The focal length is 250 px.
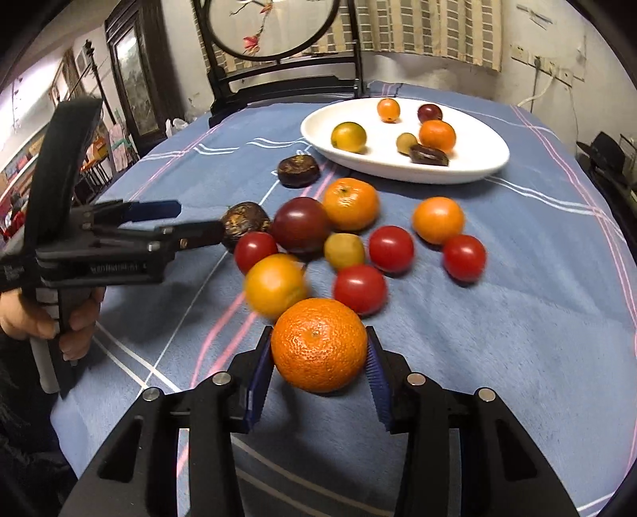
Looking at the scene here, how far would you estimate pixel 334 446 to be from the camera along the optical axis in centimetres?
9.6

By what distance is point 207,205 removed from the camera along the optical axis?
0.238m

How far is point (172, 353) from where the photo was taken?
13.3 centimetres

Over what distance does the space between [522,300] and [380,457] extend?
134mm

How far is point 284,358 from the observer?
0.315ft

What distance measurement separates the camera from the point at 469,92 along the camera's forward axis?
2.319 feet

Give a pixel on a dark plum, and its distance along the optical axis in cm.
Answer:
(301, 225), 15.2 cm

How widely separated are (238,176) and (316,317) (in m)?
0.228

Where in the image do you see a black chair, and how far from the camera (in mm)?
(279, 86), 422 mm

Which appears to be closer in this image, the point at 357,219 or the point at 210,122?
the point at 357,219

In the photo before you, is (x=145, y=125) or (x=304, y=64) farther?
(x=145, y=125)

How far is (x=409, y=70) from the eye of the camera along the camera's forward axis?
749 millimetres

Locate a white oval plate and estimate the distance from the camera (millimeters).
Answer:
[470, 169], 163 millimeters

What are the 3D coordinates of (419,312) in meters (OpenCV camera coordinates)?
(0.059, 0.025, 0.135)

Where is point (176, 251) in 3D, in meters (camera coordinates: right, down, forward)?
(-0.086, -0.012, 0.130)

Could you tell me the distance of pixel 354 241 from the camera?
0.490ft

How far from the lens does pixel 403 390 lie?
71 millimetres

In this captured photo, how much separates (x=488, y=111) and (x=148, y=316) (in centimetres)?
68.0

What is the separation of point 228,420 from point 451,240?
5.96 inches

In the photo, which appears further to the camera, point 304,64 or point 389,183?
point 304,64
